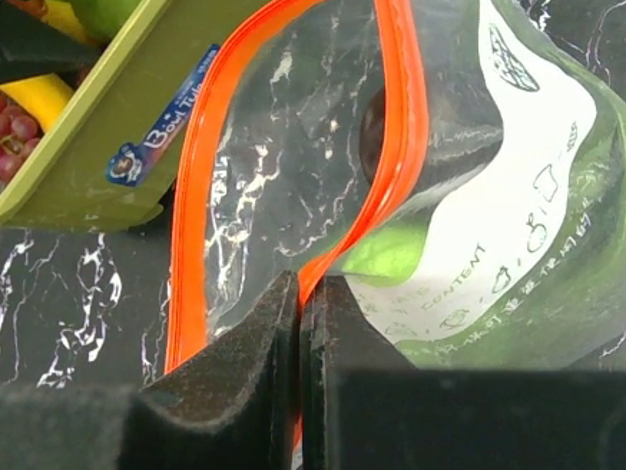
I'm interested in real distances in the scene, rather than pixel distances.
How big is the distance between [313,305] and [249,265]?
7.8 cm

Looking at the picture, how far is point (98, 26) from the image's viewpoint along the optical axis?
1.480 ft

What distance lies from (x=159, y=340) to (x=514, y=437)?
505 mm

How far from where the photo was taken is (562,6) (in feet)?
1.360

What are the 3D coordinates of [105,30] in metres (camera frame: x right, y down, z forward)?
(-0.151, -0.149, 0.452)

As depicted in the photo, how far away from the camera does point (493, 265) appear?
17.0cm

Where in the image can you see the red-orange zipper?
(394,90)

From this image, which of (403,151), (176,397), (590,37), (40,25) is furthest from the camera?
(590,37)

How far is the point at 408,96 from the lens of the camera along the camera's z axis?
14.7 cm

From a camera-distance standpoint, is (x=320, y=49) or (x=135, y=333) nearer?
(x=320, y=49)

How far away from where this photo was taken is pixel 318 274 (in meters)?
0.145

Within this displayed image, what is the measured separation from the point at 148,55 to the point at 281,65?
0.186 meters

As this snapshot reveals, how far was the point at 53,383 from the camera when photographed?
55.1cm

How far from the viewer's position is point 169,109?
42.4cm

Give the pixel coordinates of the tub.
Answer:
(204, 78)

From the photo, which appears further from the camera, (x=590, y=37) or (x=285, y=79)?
(x=590, y=37)

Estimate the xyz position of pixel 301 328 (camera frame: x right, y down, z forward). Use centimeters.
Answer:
(-0.2, 1.9, 12.8)

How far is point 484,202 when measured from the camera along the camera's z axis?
0.165m

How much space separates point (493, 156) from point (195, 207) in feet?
0.345
